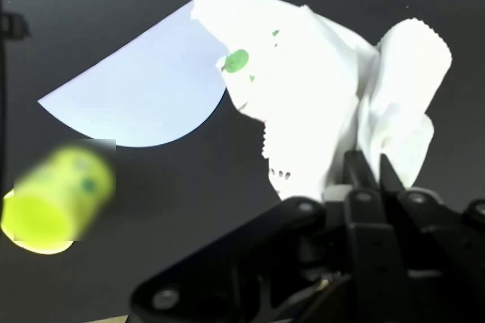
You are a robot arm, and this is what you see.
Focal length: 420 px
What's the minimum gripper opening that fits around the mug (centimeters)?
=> 9.1 cm
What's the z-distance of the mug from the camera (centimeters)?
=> 45.0 cm
